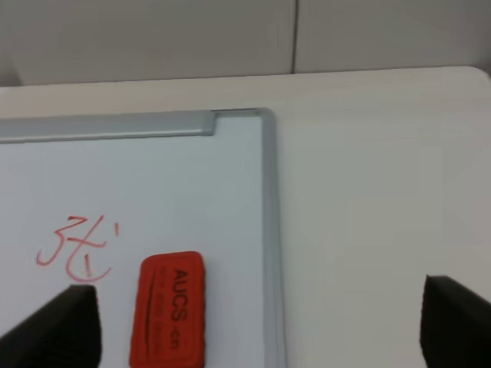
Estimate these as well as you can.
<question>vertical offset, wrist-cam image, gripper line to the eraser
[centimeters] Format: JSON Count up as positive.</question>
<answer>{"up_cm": -16.6}</answer>
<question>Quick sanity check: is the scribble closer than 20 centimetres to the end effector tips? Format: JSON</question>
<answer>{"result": false}</answer>
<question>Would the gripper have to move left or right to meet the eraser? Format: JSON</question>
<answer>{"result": "left"}</answer>
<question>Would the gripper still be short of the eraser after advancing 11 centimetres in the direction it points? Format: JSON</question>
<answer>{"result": true}</answer>
